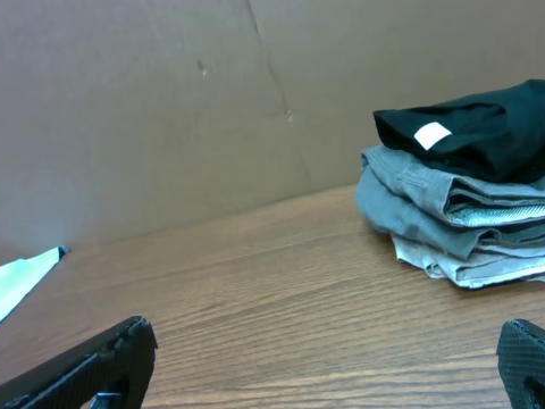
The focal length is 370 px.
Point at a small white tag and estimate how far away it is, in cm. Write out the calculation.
Pixel: (434, 131)
Endpoints: (419, 142), (443, 126)
Apparent span = √((443 − 419)² + (142 − 126)²) = 29 px
Physical span ≈ 3.5 cm
Depth = focal length × physical span / apparent span = 370 × 3.5 / 29 = 44.7 cm
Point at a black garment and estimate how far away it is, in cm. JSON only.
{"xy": [517, 125], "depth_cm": 35.2}
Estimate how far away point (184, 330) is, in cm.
41.5
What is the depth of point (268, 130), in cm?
60.3
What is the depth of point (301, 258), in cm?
47.6
